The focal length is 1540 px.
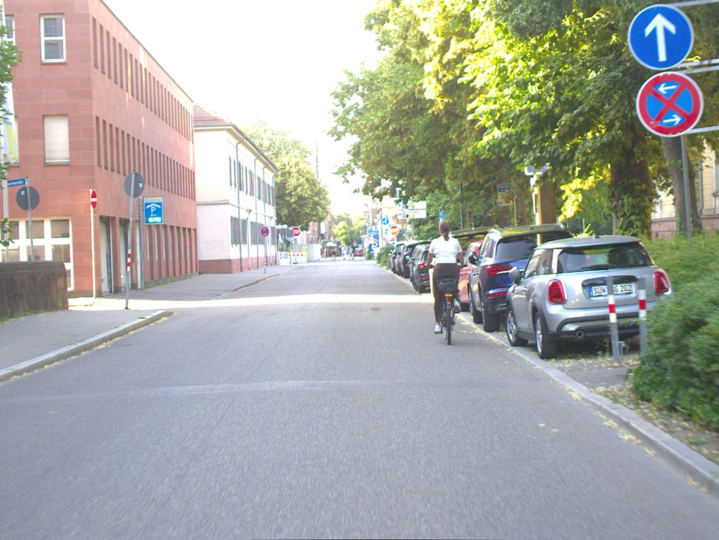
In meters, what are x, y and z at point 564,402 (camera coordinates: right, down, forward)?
(1.91, 1.22, 14.31)

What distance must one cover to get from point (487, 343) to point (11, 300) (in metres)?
11.4

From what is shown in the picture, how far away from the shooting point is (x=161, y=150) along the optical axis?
6075 centimetres

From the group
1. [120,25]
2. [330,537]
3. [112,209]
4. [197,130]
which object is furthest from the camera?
[197,130]

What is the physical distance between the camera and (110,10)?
47.7 meters

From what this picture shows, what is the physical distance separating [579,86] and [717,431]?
2355 cm

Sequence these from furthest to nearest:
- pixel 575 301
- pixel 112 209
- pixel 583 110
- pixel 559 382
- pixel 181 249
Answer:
pixel 181 249 > pixel 112 209 > pixel 583 110 > pixel 575 301 > pixel 559 382

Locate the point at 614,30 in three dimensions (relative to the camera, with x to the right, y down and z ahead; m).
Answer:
(5.80, -5.39, 34.92)

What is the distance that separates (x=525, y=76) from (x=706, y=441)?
26.1 m

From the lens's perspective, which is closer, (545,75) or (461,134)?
(545,75)

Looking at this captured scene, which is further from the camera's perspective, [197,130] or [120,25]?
[197,130]

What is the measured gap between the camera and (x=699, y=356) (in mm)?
12011

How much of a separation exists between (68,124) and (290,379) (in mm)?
30981

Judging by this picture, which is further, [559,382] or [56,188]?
[56,188]

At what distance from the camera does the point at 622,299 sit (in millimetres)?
16338

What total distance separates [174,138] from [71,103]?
19.1 meters

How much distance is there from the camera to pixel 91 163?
46.2m

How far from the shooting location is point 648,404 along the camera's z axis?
43.7 ft

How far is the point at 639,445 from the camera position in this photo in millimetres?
11439

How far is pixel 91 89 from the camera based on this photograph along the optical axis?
46221 millimetres

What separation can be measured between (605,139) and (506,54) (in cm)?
760

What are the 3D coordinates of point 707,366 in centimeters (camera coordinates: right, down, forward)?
(256, 71, 1131)

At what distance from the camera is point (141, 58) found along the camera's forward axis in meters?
55.3
